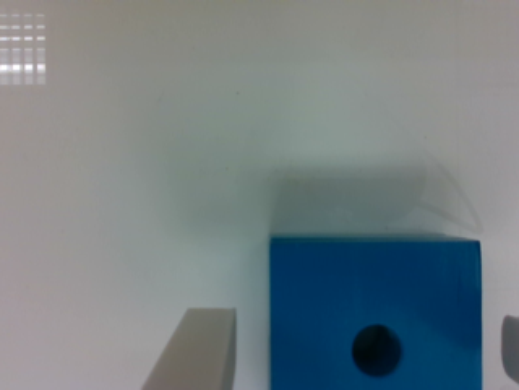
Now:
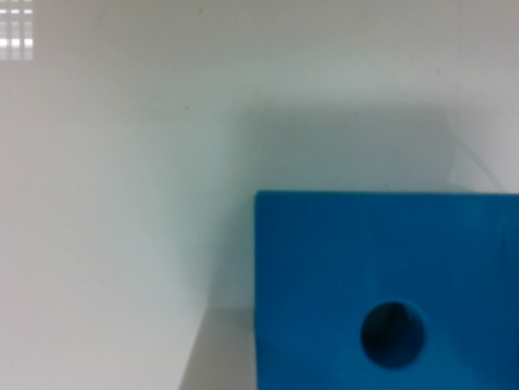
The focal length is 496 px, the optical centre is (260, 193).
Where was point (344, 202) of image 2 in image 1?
[339, 246]
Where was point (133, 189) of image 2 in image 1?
[172, 230]
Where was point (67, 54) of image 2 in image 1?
[122, 124]
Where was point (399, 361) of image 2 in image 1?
[382, 371]
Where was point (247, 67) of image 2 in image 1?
[263, 134]
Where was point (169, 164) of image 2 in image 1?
[201, 211]
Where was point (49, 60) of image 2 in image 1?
[108, 130]
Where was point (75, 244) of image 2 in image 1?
[126, 274]
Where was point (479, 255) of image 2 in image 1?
[443, 289]
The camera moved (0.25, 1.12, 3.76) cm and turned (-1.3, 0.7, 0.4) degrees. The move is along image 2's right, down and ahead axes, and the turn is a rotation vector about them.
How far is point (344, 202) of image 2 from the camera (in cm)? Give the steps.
Same point in image 1: (339, 246)
Lens distortion: small
With the camera's turn undone = (339, 246) rotated by (1.3, -0.7, -0.4) degrees = (333, 234)
Parallax in y = 234 - 202 = 32 px
Pixels from centre = 234 - 193 = 41 px
Depth = (focal length * move down - pixels from centre * move ahead) / parallax = (496 * 1.12 - 41 * 3.76) / 32 = (555.52 - 154.16) / 32 = 401.36 / 32 = 12.5 cm
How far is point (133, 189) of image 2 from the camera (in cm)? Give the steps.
Same point in image 1: (172, 230)
Lens distortion: small
With the camera's turn undone = (172, 230) rotated by (1.3, -0.7, -0.4) degrees = (166, 219)
Parallax in x = 166 - 133 = 33 px
Pixels from centre = 166 - 260 = -94 px
Depth = (focal length * move right - pixels from centre * move ahead) / parallax = (496 * 0.25 - (-94) * 3.76) / 33 = (124 - (-353.44)) / 33 = 477.44 / 33 = 14.5 cm
